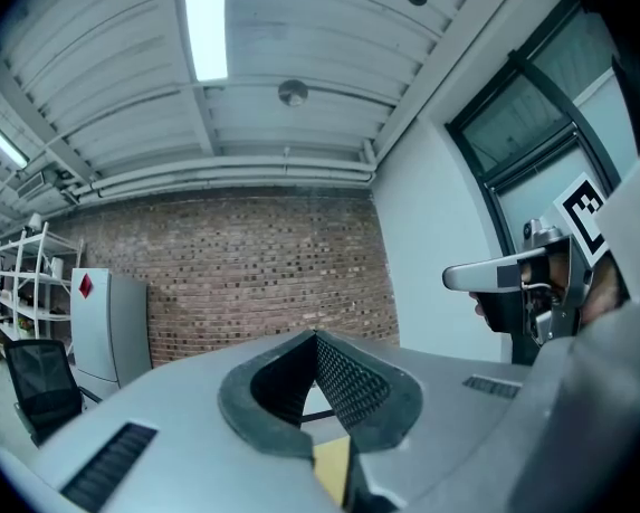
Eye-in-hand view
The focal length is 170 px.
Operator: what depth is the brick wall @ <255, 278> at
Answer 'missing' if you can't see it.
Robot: I'd estimate 149 centimetres.
